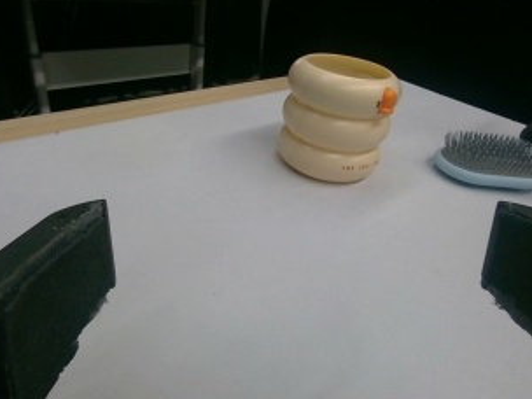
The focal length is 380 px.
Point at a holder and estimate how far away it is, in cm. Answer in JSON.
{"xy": [335, 112], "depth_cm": 31.9}
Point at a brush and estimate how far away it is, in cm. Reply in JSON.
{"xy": [494, 160], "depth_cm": 40.9}
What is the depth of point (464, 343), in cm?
22.6
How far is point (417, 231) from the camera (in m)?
0.317
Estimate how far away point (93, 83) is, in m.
1.626
